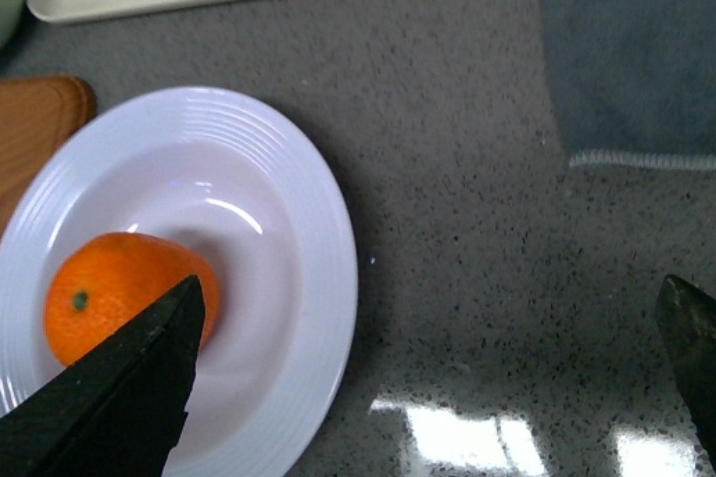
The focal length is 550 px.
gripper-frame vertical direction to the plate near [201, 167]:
down
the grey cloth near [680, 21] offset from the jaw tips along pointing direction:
0.18 m
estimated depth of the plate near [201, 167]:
0.30 m
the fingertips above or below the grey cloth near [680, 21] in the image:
below
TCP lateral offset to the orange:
0.12 m left
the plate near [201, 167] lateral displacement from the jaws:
0.10 m left
